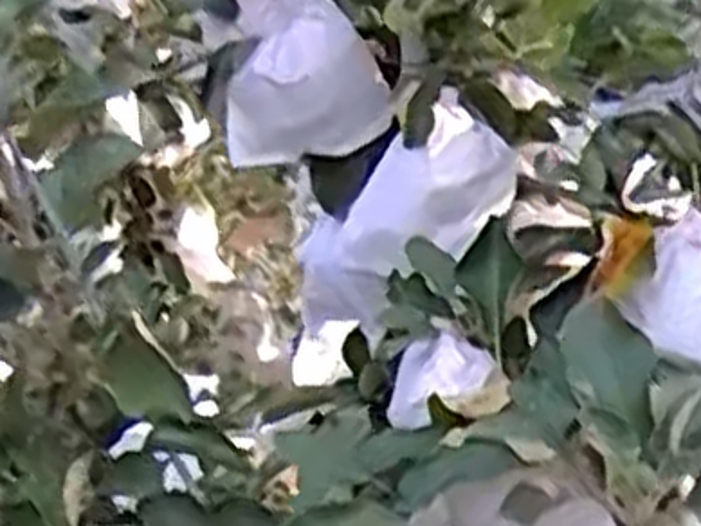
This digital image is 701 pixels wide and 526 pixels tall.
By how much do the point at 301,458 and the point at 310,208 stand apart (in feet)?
1.310

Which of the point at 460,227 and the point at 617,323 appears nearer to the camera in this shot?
the point at 617,323

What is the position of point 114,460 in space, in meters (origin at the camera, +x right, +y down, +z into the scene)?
(-0.164, 0.137, 0.930)

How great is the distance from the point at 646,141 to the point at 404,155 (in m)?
0.185

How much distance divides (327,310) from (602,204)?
279 mm

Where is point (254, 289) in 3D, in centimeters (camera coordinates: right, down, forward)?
(-12.0, 3.3, 168.8)

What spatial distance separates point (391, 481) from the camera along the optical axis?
2.708 ft

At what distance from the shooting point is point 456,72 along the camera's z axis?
103.4 centimetres

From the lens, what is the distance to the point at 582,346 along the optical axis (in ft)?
2.313

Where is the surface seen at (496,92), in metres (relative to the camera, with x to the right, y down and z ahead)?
(0.115, -0.134, 1.048)

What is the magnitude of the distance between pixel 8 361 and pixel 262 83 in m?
0.292

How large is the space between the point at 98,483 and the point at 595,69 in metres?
0.419

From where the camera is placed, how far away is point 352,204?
1.051 meters

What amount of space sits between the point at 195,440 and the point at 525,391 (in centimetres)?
28.4

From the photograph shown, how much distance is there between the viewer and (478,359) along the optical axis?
0.874m

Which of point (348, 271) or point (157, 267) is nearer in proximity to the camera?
point (348, 271)

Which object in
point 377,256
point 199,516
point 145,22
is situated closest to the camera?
point 199,516

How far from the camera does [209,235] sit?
1808mm

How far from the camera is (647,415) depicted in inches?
26.00

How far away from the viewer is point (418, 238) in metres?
0.960

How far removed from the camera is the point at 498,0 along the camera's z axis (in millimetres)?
1004

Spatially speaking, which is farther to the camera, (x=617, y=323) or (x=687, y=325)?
(x=687, y=325)

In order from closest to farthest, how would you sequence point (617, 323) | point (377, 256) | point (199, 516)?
point (617, 323) < point (199, 516) < point (377, 256)
